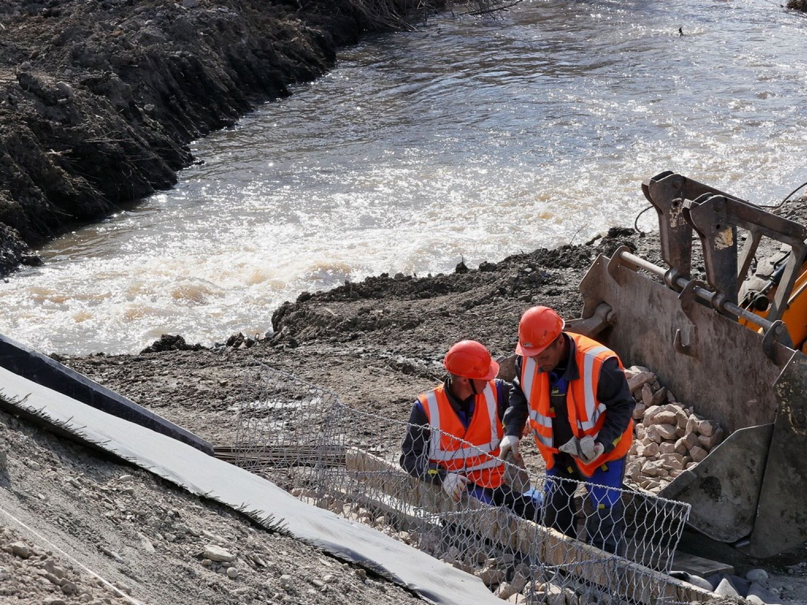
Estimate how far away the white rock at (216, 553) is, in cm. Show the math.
Edge pixels: (203, 549), (234, 559)
Actual span ≈ 12.9 cm
Span in pixels = √((234 − 203)² + (559 − 549)²) = 33 px
Focal length ≈ 2100 px
Distance from the camera = focal length × actual span ÷ span in pixels = 2100 × 12.9 ÷ 33 = 820.9 cm
